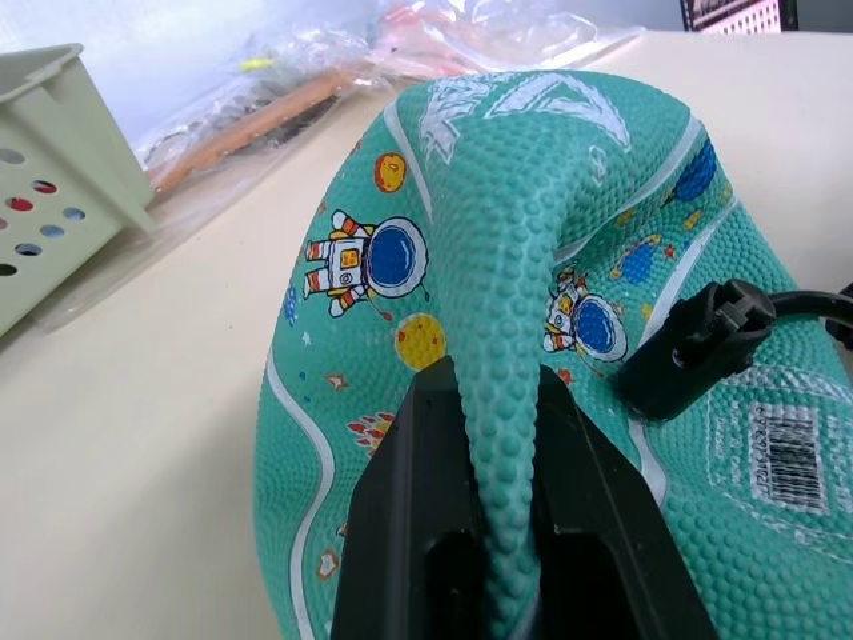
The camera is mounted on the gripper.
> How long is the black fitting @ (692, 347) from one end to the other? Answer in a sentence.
End to end, the black fitting @ (692, 347) spans about 38 mm.
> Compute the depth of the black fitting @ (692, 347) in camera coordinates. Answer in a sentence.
The camera's distance to the black fitting @ (692, 347) comes out to 113 mm.
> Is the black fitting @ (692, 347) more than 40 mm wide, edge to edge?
No.
